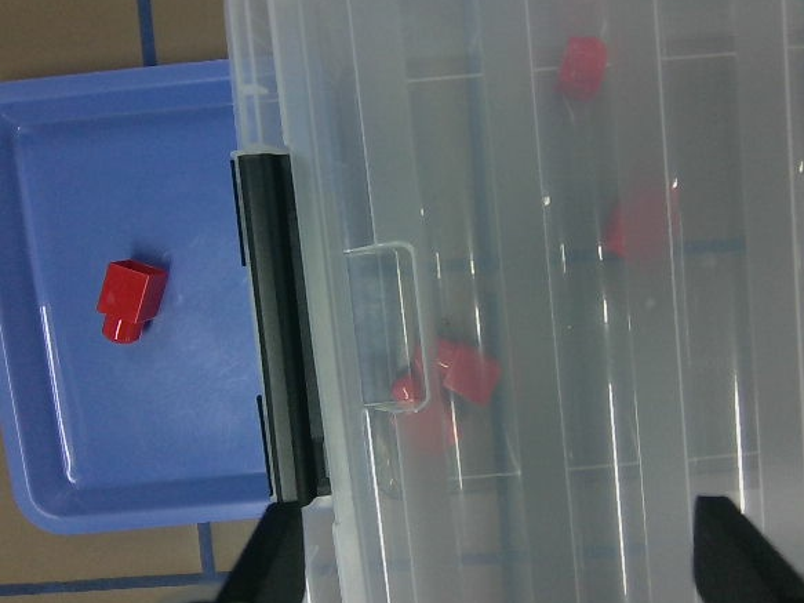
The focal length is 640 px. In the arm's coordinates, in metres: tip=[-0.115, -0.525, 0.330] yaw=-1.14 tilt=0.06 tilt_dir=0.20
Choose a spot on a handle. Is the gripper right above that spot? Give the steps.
Handle: pixel (283, 335)
Where the gripper would land: (459, 334)
Gap right in the picture ≈ -0.089 m
Gap up in the picture ≈ 0.026 m
Picture right, in the arm's axes = (cos(yaw), sin(yaw)) = (cos(-1.14), sin(-1.14)) = (0.418, -0.909)
Picture up, in the arm's axes = (-sin(yaw), cos(yaw)) = (0.909, 0.418)
Move = gap right × picture right + gap up × picture up = -0.089 × (0.418, -0.909) + 0.026 × (0.909, 0.418) = (-0.014, 0.092) m
Goal = tip + move = (-0.115, -0.525) + (-0.014, 0.092) = (-0.129, -0.433) m
Distance to move = √((-0.014)² + 0.092²) = 0.093 m
Lined up (within 0.02 m)? 0.093 ≥ 0.02, so no
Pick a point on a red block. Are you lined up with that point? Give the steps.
Red block: pixel (128, 300)
Where the gripper would land: (459, 334)
Gap right in the picture ≈ -0.233 m
Gap up in the picture ≈ 0.034 m
Picture right, in the arm's axes = (cos(yaw), sin(yaw)) = (cos(-1.14), sin(-1.14)) = (0.418, -0.909)
Picture up, in the arm's axes = (-sin(yaw), cos(yaw)) = (0.909, 0.418)
Move = gap right × picture right + gap up × picture up = -0.233 × (0.418, -0.909) + 0.034 × (0.909, 0.418) = (-0.066, 0.226) m
Goal = tip + move = (-0.115, -0.525) + (-0.066, 0.226) = (-0.181, -0.299) m
Distance to move = √((-0.066)² + 0.226²) = 0.235 m
Lined up (within 0.02 m)? 0.235 ≥ 0.02, so no
